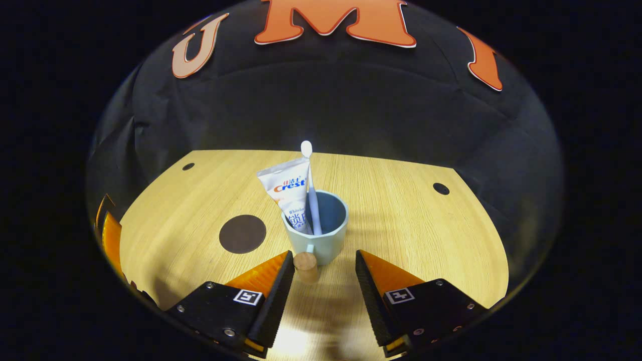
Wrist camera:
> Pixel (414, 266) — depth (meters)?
about 0.179 m
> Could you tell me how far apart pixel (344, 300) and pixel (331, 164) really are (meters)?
about 0.347 m
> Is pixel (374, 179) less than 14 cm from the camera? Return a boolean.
false
